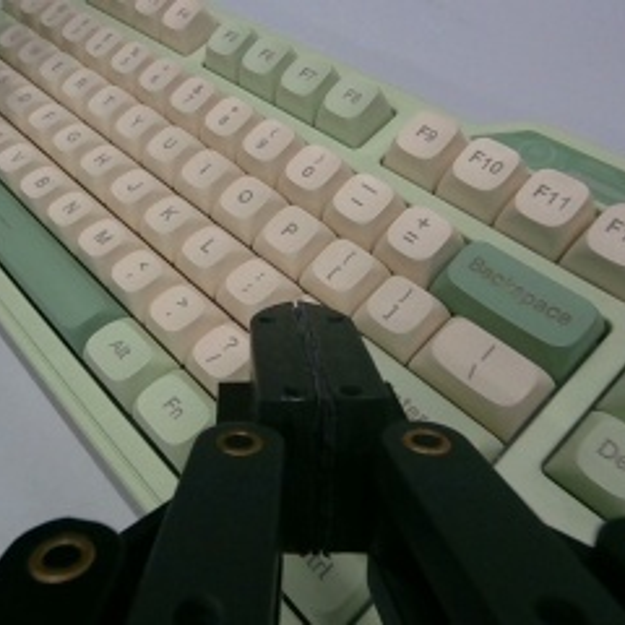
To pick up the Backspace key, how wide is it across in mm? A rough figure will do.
18 mm
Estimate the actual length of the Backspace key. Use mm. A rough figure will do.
35 mm
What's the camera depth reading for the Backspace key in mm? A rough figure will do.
128 mm
